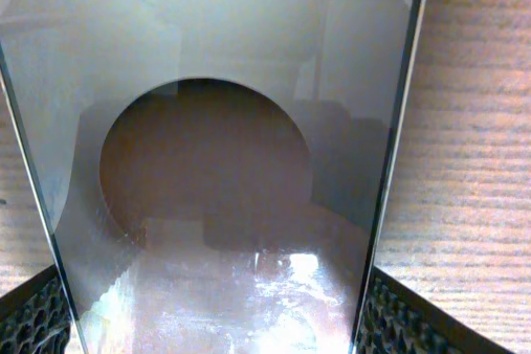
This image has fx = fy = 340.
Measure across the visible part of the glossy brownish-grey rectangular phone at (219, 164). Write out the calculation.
True size: about 8.6 cm
Endpoints: (26, 164), (392, 164)
Apparent size = 392 - 26 = 366 px
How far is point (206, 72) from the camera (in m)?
0.070
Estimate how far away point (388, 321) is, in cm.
8.2
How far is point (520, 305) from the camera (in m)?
0.098
